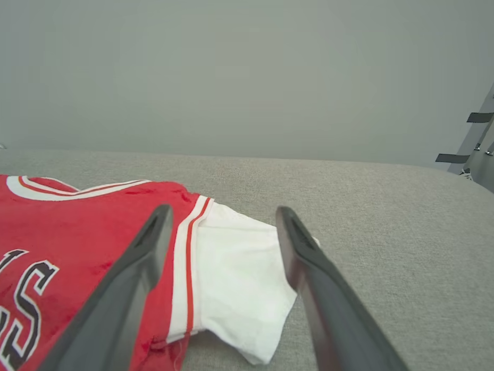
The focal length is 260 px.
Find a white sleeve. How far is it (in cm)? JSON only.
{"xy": [244, 299], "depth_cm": 18.4}
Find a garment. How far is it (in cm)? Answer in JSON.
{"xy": [15, 239], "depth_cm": 19.9}
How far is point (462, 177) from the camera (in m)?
0.36
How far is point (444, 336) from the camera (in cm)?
17.0
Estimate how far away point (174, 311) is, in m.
0.16
